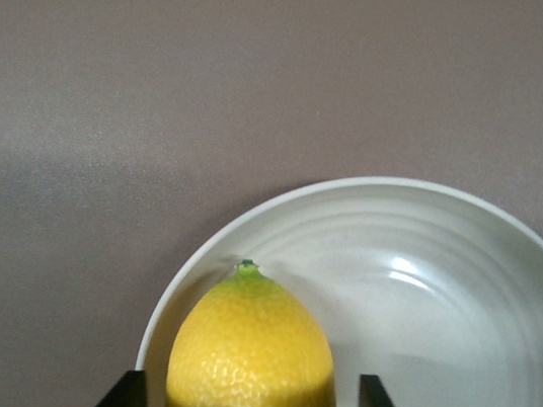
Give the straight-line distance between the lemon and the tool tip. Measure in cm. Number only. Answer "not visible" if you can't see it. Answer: 5.0
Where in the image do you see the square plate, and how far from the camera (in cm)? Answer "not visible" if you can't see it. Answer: not visible
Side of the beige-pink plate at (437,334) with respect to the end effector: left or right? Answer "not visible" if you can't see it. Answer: right
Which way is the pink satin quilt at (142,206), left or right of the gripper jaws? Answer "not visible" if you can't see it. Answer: not visible
